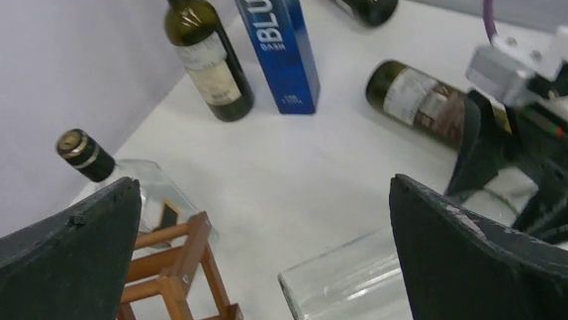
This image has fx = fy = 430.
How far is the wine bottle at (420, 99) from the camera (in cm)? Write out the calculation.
Physical size ≈ 6.8 cm
Opposite edges: (408, 125), (431, 77)
Size in pixels = √((431 - 408)² + (125 - 77)²) = 53 px
Depth = focal length · physical size / size in pixels = 430 · 6.8 / 53 = 55.2 cm
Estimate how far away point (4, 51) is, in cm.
54.4
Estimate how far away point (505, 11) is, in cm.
71.6
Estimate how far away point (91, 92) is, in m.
0.67
